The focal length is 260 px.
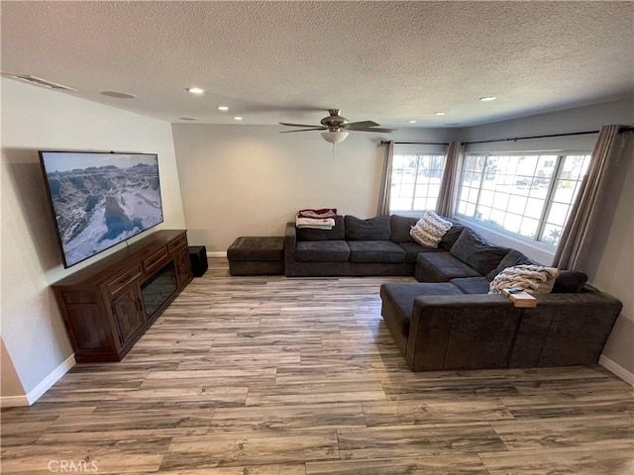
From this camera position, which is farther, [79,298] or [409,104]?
[409,104]

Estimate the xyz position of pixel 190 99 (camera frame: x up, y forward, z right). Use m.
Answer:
(1.29, 2.40, -1.18)

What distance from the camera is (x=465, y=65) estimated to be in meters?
1.53

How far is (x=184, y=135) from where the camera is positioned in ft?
14.1

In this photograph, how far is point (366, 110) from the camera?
293 centimetres

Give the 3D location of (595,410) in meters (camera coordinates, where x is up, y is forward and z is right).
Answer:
(-1.30, 1.92, 2.10)

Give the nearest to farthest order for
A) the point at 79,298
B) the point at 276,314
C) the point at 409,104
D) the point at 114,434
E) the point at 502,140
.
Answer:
1. the point at 114,434
2. the point at 79,298
3. the point at 409,104
4. the point at 276,314
5. the point at 502,140

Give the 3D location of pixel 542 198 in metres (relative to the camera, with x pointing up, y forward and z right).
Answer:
(0.49, 3.18, 2.80)

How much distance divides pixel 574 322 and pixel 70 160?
4401 mm

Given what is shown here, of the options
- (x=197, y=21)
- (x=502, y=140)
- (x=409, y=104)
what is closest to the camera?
(x=197, y=21)

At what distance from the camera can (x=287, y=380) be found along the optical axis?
2.17m

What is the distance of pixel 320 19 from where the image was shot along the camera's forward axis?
1.03 m

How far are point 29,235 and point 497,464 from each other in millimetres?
3575

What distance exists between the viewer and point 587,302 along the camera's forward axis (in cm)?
213

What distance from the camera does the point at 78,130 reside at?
2359mm

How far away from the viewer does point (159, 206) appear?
346 cm

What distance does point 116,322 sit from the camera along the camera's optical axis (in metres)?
2.31

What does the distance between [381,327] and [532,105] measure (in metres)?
2.79

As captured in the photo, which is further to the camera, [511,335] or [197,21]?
[511,335]

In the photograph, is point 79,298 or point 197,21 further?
point 79,298

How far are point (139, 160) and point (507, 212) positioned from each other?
4929 mm

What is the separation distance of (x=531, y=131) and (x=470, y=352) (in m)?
2.92

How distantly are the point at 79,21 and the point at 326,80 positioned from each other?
1305mm
